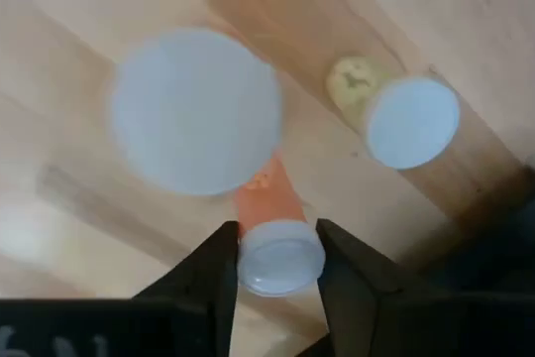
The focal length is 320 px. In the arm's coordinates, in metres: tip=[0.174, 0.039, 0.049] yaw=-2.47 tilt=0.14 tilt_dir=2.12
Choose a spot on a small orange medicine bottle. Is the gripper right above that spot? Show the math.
Small orange medicine bottle: pixel (264, 193)
Spot straight below the gripper: (273, 234)
Error right in the image ≈ -0.003 m
Error up in the image ≈ 0.014 m
Image right, in the arm's axes = (cos(yaw), sin(yaw)) = (cos(-2.47), sin(-2.47)) = (-0.783, -0.622)
Image up, in the arm's axes = (-sin(yaw), cos(yaw)) = (0.622, -0.783)
Move = error right * image right + error up * image up = -0.003 * (-0.783, -0.622) + 0.014 * (0.622, -0.783) = (0.011, -0.009) m
New position = tip + move = (0.174, 0.039) + (0.011, -0.009) = (0.185, 0.030) m
Distance to move = sqrt(0.011^2 + (-0.009)^2) = 0.014 m
Lined up (within 0.02 m)? 0.014 < 0.02, so yes
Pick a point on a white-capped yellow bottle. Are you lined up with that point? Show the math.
White-capped yellow bottle: pixel (409, 121)
Spot straight below the gripper: (273, 234)
Error right in the image ≈ 0.038 m
Error up in the image ≈ 0.039 m
Image right, in the arm's axes = (cos(yaw), sin(yaw)) = (cos(-2.47), sin(-2.47)) = (-0.783, -0.622)
Image up, in the arm's axes = (-sin(yaw), cos(yaw)) = (0.622, -0.783)
Move = error right * image right + error up * image up = 0.038 * (-0.783, -0.622) + 0.039 * (0.622, -0.783) = (-0.005, -0.054) m
New position = tip + move = (0.174, 0.039) + (-0.005, -0.054) = (0.169, -0.015) m
Distance to move = sqrt((-0.005)^2 + (-0.054)^2) = 0.054 m
Lined up (within 0.02 m)? 0.054 >= 0.02, so no
